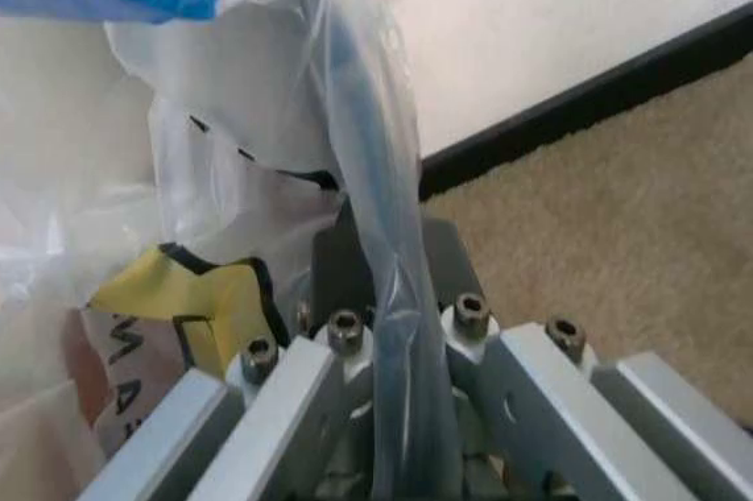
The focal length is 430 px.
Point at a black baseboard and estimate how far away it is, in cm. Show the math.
Pixel: (719, 42)
Edges: (579, 85), (597, 122)
Apparent span = √((597 - 579)² + (122 - 85)²) = 41 px
Actual span ≈ 4.5 cm
Depth = focal length × actual span / apparent span = 430 × 4.5 / 41 = 47.2 cm
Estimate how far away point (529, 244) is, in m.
0.457
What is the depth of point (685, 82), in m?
0.456
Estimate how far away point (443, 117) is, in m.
0.472
